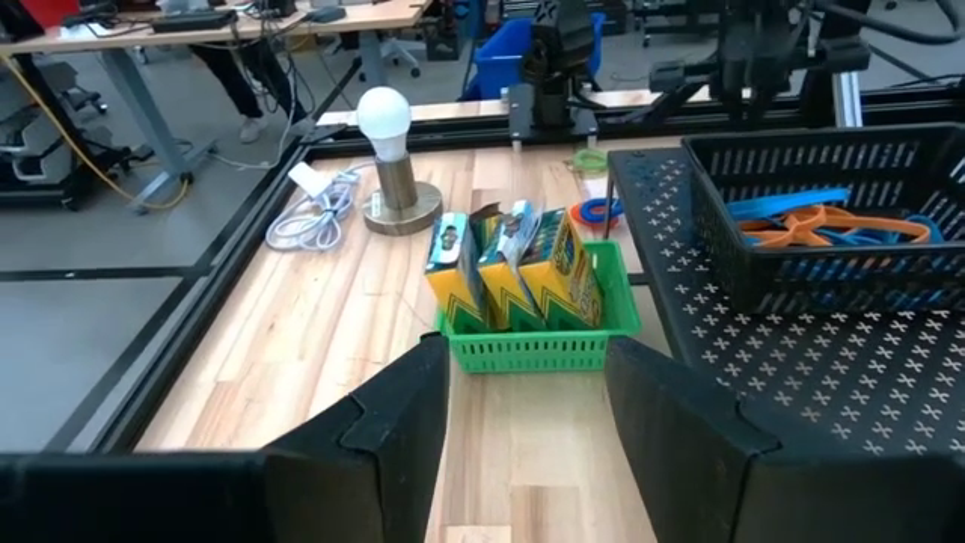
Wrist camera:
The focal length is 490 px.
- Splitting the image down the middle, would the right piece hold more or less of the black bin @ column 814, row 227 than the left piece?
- more
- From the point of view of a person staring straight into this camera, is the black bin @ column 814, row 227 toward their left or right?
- left
